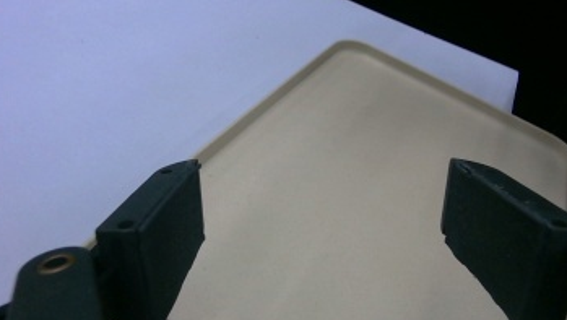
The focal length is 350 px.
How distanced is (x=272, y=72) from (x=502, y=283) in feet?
0.987

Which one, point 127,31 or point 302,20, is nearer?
point 127,31

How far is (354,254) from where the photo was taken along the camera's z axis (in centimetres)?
23.1

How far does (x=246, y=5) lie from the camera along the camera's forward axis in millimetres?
429

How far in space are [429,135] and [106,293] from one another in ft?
1.026

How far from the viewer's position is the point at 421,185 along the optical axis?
281mm

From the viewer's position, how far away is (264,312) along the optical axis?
19.7cm

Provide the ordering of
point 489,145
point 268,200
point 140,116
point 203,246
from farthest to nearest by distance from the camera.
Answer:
point 489,145
point 140,116
point 268,200
point 203,246

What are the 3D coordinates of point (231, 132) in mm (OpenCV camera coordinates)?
(-40, -21, 273)

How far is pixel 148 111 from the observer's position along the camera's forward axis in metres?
0.286

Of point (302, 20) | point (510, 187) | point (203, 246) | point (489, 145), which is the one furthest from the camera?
point (302, 20)

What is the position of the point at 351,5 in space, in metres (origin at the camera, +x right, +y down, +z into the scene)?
(0.097, -0.218, 0.491)

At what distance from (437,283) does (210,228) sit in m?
0.152

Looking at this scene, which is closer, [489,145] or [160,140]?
[160,140]

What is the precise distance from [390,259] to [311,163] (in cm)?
9.1

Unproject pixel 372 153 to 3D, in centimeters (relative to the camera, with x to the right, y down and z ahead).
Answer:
(7.6, -0.6, 29.6)

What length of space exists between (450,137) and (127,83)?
296 millimetres

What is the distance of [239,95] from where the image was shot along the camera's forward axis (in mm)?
318

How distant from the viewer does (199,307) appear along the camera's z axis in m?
0.192

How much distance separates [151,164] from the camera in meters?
0.253

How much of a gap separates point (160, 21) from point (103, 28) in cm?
5.5

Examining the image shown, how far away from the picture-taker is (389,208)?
260 mm

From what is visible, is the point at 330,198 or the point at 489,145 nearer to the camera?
the point at 330,198
